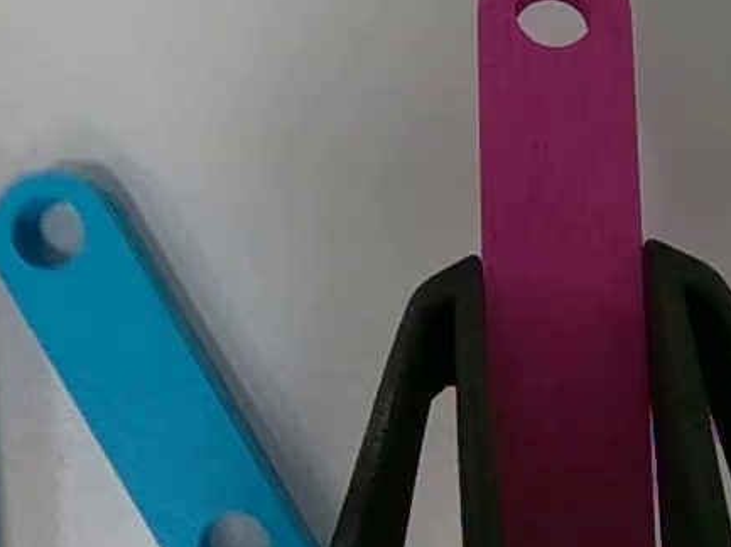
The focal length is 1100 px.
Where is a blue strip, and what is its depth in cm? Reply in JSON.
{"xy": [98, 304], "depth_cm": 15.1}
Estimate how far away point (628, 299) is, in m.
0.123
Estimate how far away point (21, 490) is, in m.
0.158
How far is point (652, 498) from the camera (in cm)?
12.1
